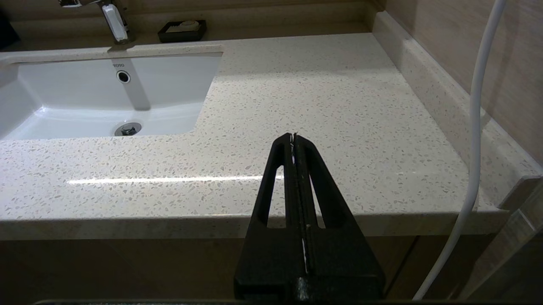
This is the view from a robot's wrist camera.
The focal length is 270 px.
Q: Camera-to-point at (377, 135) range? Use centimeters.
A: 31.7 centimetres
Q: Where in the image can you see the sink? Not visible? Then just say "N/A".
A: (85, 106)
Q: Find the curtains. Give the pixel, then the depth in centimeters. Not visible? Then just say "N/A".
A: N/A
